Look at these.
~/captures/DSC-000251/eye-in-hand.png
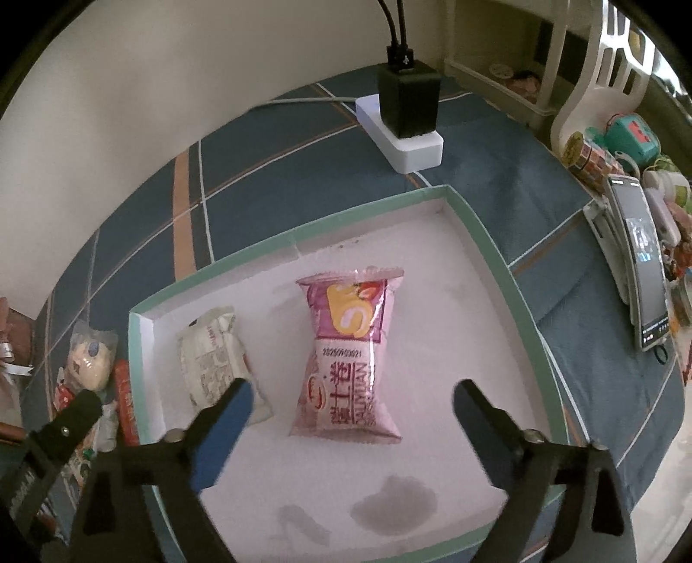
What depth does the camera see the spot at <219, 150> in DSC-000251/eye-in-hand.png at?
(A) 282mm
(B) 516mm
A
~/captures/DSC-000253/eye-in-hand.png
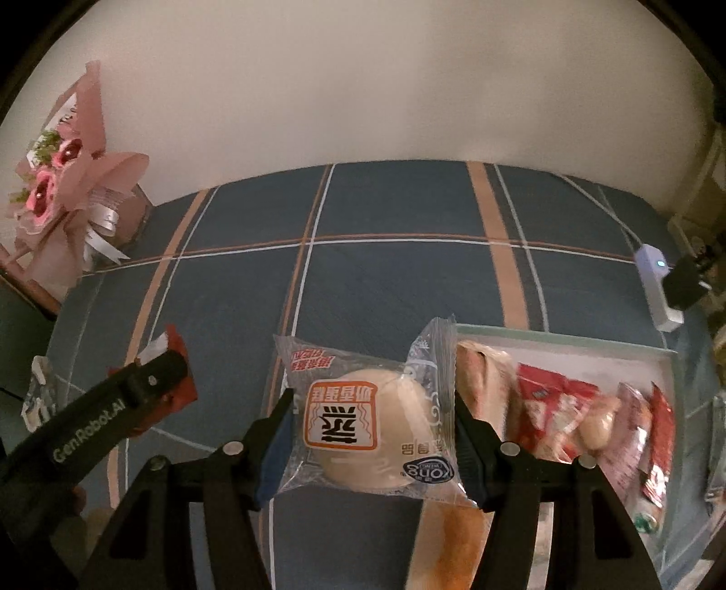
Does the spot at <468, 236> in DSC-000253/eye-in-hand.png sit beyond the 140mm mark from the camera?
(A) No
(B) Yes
B
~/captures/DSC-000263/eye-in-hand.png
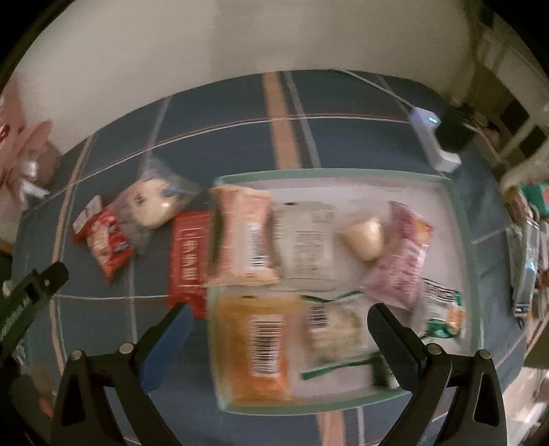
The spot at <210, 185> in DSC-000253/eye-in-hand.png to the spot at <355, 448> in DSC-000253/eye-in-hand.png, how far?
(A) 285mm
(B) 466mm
B
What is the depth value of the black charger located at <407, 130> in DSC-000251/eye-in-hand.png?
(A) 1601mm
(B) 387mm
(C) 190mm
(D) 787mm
C
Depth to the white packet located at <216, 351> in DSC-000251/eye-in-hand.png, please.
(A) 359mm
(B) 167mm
B
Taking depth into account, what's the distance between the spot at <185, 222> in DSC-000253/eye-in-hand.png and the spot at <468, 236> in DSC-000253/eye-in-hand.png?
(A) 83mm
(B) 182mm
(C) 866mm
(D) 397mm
D
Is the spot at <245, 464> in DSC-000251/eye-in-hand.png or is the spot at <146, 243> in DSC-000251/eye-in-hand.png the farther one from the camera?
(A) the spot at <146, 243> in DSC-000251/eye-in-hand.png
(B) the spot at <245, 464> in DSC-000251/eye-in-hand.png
A
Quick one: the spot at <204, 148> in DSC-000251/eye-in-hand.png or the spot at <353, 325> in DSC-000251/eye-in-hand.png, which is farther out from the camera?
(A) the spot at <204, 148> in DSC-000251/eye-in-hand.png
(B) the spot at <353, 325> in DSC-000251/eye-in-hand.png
A
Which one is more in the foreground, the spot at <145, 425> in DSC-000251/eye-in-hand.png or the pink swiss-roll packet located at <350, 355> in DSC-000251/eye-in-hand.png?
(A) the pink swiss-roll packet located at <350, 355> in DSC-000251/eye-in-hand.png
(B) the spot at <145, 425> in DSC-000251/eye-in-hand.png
A
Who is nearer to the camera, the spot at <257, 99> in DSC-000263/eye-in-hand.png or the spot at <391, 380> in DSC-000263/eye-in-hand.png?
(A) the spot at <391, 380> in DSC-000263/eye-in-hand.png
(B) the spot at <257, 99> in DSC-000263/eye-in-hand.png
A
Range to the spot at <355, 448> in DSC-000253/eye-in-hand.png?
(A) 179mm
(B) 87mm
B
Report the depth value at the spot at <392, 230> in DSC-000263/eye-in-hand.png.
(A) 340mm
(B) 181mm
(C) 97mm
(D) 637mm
B
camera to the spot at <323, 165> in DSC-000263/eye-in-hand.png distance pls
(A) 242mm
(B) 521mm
A
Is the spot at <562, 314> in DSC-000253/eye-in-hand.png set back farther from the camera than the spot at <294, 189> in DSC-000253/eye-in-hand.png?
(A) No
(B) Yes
A
